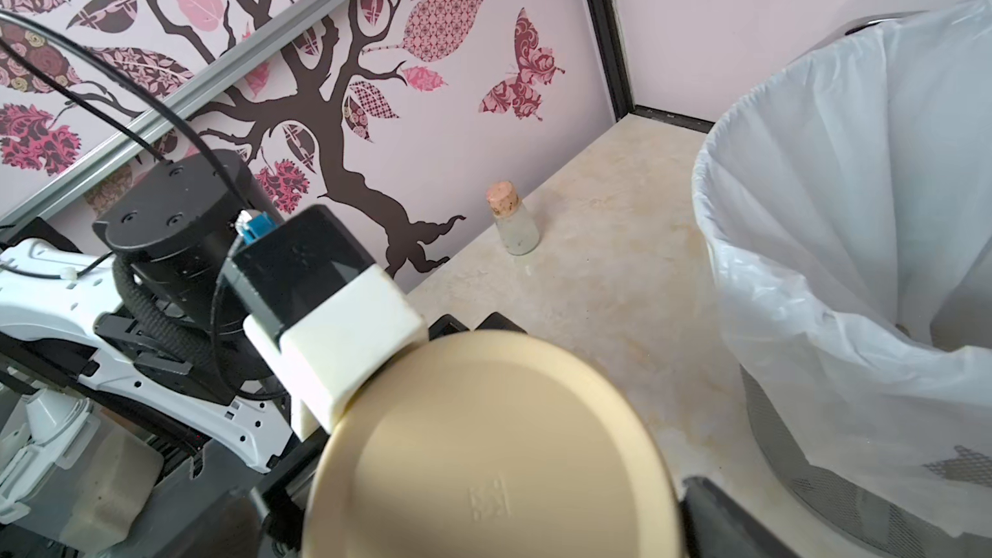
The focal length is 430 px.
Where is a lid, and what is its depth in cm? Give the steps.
Location: (495, 493)
Endpoints: (312, 496), (674, 496)
Size in pixels = 674 - 312 = 362 px
True size ≈ 7.7 cm
Distance = focal length * true size / size in pixels = 430 * 7.7 / 362 = 9.1 cm
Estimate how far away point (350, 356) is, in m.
0.104
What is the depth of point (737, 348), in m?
0.239
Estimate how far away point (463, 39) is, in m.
0.725
